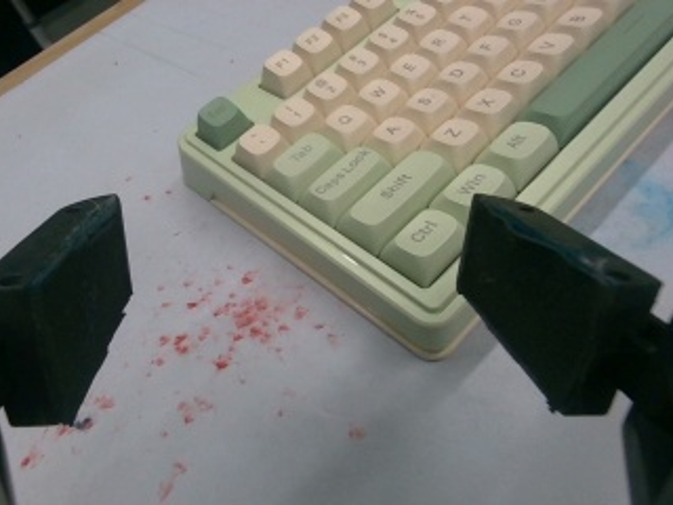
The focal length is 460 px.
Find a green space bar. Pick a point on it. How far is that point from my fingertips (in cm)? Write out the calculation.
Where the fingertips would meet: at (291, 233), depth ≈ 10.8 cm
Green space bar: at (577, 95), depth ≈ 15.3 cm
Ahead = object depth − fingertip depth = 15.3 − 10.8 = 4.5 cm
Right of the fingertips ≈ 9.8 cm
Down from the fingertips ≈ -4.8 cm
Distance = √(ahead² + right² + down²) = √(4.5² + 9.8² + (-4.8)²) = 11.8 cm
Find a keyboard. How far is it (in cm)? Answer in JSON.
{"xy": [430, 102], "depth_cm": 16.8}
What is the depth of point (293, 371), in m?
0.153
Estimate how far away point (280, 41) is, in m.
0.291
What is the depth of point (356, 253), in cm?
14.5
